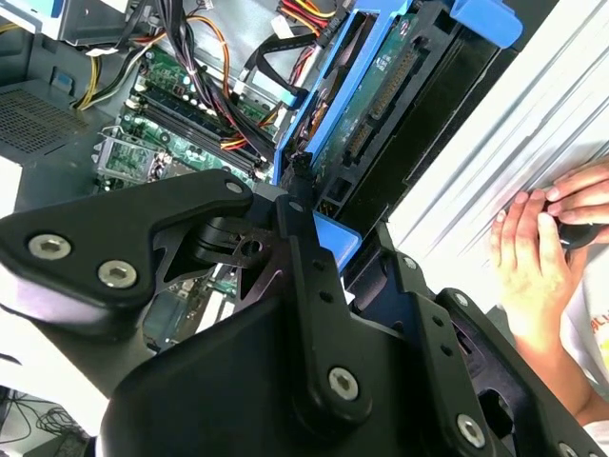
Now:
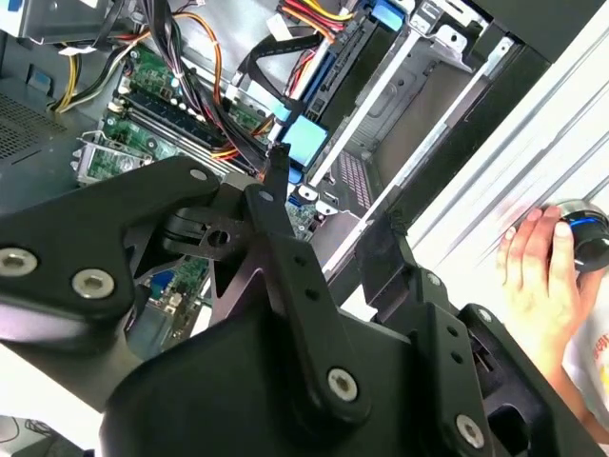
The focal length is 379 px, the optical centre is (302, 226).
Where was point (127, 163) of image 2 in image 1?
[143, 156]
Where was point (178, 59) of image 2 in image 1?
[191, 58]
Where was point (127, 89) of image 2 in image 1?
[144, 87]
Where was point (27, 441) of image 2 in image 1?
[37, 441]
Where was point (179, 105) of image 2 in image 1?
[190, 101]
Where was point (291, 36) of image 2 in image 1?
[293, 35]
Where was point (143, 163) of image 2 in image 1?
[157, 156]
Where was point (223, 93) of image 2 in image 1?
[231, 89]
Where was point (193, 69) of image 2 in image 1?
[204, 67]
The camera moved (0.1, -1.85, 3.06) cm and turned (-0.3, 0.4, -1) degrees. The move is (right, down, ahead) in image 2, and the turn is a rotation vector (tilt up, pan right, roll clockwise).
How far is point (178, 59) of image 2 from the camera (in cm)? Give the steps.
Same point in image 1: (191, 58)
Lens distortion: small
Without the rotation = (191, 58) rotated by (0.3, -0.4, 1) degrees = (191, 53)
Disparity in x = 191 - 178 = 13 px
Pixels from centre = 191 - 302 = -111 px
Depth = (focal length * move right - pixels from centre * move ahead) / disparity = (379 * 0.1 - (-111) * 3.06) / 13 = (37.9 - (-339.66)) / 13 = 377.56 / 13 = 29.0 cm
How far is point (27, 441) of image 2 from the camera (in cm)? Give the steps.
Same point in image 1: (37, 441)
Lens distortion: small
Without the rotation = (37, 441) rotated by (0.3, -0.4, 1) degrees = (30, 435)
Disparity in y = 435 - 441 = -6 px, too small to triangulate
Estimated depth ≈ 198.8 cm
